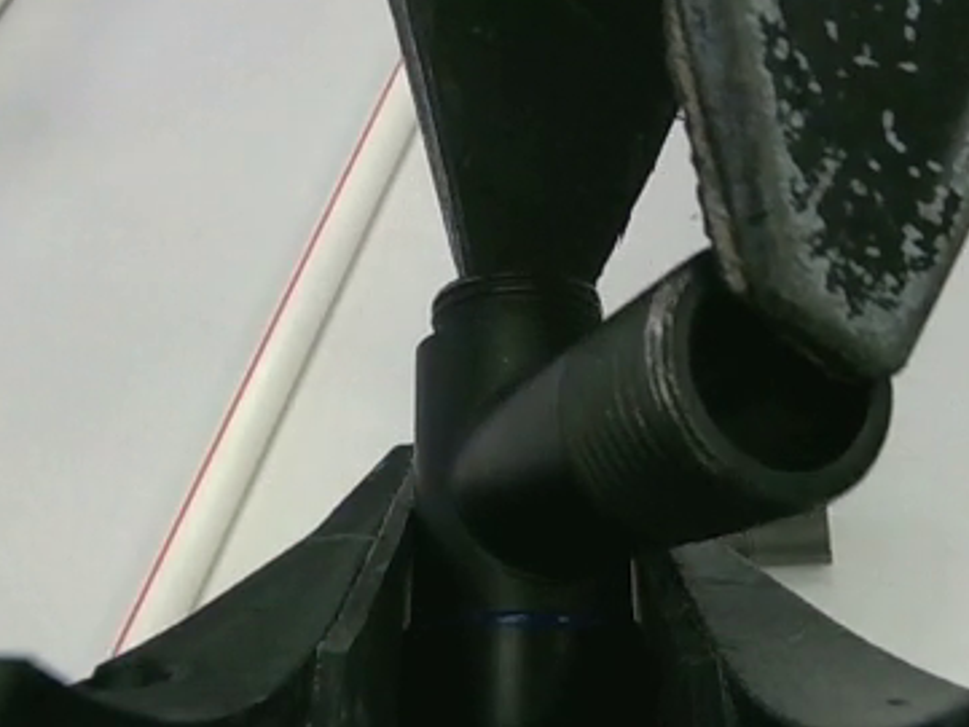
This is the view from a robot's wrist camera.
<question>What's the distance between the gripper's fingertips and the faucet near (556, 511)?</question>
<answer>Roughly 5.4 cm.</answer>
